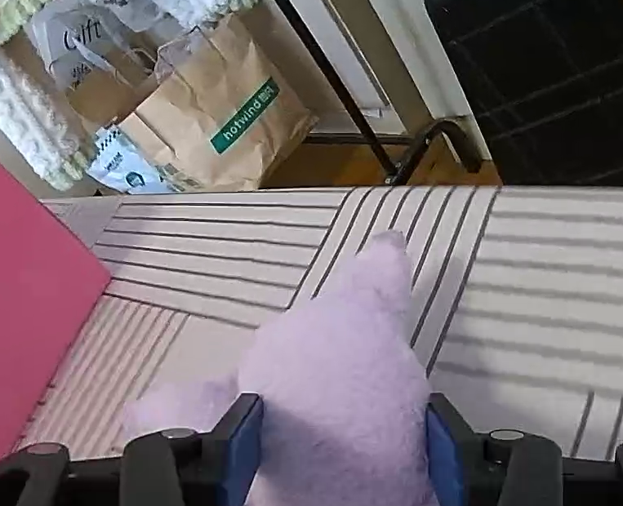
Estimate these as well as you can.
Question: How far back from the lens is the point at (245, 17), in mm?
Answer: 1238 mm

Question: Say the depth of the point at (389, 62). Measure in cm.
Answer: 123.5 cm

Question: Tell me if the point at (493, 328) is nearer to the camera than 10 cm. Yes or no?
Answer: No

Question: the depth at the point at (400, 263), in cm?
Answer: 16.4 cm

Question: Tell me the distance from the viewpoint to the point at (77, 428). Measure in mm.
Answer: 271 mm

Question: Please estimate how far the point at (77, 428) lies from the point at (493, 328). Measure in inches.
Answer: 7.8 in

